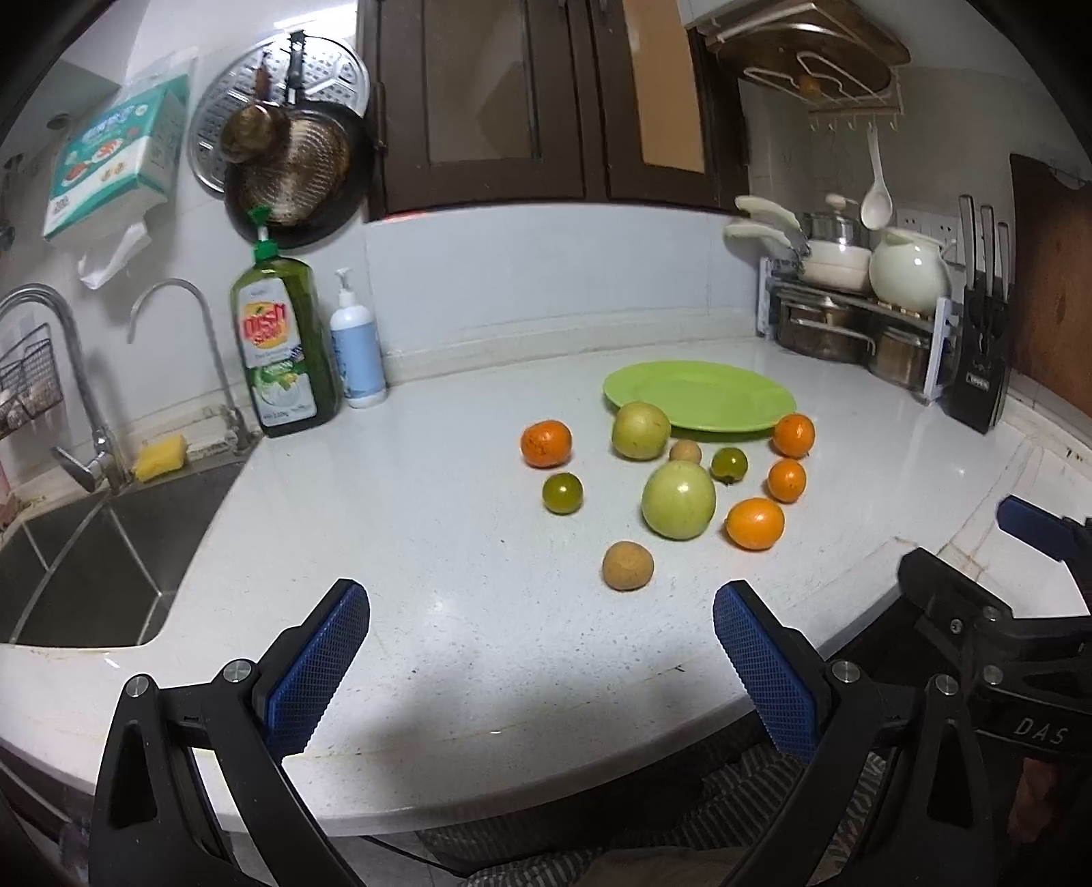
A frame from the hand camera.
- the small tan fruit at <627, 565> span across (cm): 3
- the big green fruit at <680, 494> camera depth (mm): 242
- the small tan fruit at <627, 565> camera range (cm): 21
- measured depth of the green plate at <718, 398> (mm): 451
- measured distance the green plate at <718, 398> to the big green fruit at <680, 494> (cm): 26
